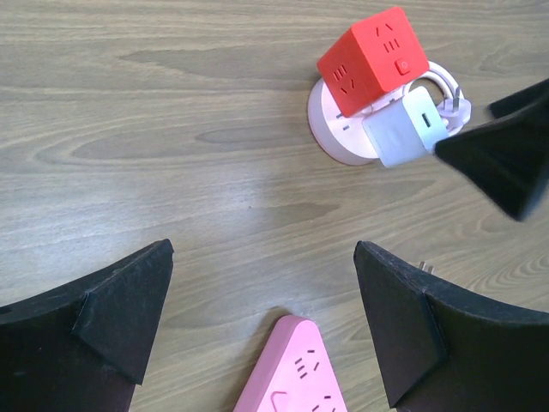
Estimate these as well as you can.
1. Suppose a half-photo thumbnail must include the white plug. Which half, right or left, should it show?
Right
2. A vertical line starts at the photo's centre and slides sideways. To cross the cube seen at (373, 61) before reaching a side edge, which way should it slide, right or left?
Right
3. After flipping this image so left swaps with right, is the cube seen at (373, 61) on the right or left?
Left
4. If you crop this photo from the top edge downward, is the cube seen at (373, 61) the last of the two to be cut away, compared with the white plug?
No
